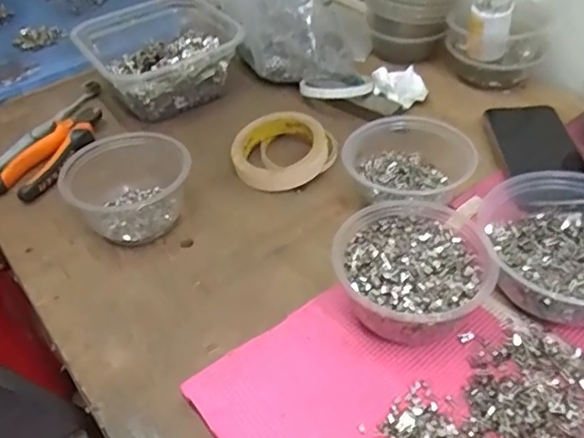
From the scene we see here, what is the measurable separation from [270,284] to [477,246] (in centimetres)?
17.4

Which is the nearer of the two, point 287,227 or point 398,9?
point 287,227

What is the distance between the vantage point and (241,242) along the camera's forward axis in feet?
1.764

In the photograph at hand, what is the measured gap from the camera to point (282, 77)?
0.709 m

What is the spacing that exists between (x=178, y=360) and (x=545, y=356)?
271mm

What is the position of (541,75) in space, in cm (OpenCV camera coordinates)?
(28.9, -16.7, 66.9)

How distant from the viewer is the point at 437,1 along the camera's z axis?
26.68 inches

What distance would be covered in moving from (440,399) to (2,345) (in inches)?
40.76

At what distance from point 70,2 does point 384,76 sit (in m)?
0.531

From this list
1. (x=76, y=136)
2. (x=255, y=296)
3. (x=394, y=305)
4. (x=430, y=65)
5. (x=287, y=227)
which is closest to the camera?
(x=394, y=305)

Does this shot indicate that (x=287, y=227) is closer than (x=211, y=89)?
Yes

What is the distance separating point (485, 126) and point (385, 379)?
0.337 metres

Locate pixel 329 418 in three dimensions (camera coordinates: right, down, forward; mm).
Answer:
(26, 137, 395)

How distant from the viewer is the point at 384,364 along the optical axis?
1.389 ft

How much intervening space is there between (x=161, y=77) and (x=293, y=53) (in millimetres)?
162

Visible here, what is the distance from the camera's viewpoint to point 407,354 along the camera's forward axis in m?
0.427

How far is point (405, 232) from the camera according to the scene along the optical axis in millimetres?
446

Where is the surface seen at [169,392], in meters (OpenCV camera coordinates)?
(-0.091, 0.128, 0.426)

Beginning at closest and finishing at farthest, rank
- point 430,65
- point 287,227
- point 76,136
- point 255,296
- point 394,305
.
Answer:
point 394,305 < point 255,296 < point 287,227 < point 76,136 < point 430,65

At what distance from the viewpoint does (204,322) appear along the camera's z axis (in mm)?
472

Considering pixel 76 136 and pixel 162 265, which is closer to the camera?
pixel 162 265

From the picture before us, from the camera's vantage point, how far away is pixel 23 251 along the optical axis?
1.761ft

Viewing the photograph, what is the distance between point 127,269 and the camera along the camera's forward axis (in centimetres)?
51.1
